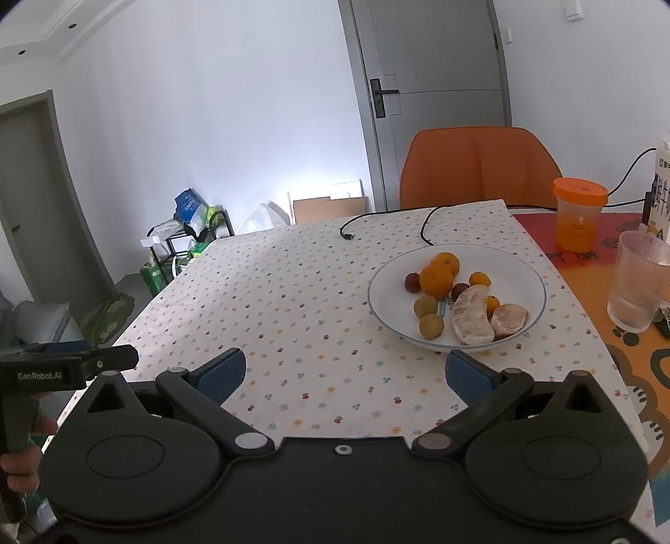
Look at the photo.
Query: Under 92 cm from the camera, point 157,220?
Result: no
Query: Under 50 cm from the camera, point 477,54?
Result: no
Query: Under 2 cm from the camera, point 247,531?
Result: no
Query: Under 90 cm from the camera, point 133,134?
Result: no
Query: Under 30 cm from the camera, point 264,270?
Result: no
